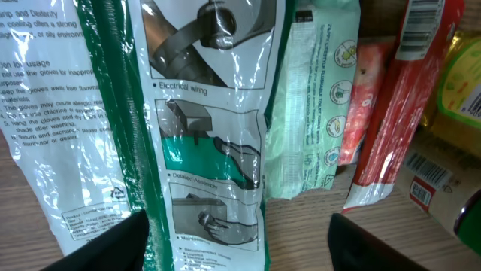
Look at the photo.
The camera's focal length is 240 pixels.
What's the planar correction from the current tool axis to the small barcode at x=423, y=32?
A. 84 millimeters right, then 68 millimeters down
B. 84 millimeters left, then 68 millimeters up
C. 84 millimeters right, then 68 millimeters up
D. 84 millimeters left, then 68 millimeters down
C
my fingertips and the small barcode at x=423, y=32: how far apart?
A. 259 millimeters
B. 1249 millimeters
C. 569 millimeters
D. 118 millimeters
D
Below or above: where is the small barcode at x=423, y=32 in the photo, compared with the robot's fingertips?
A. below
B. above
B
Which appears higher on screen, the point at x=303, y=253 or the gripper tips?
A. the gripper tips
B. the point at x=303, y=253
A
